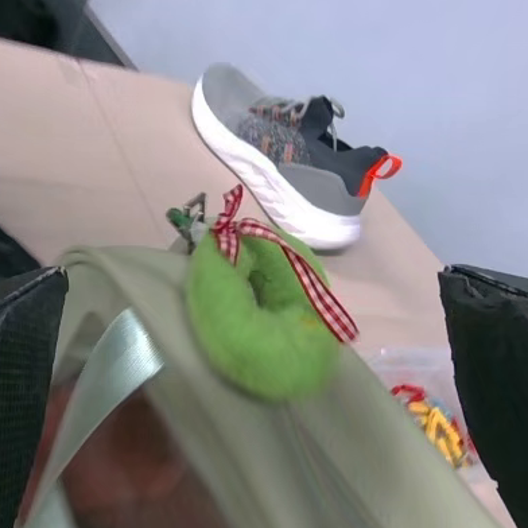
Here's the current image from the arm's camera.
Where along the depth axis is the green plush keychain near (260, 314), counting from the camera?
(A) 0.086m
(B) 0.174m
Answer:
B
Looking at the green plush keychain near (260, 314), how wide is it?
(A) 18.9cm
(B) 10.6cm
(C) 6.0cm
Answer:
C
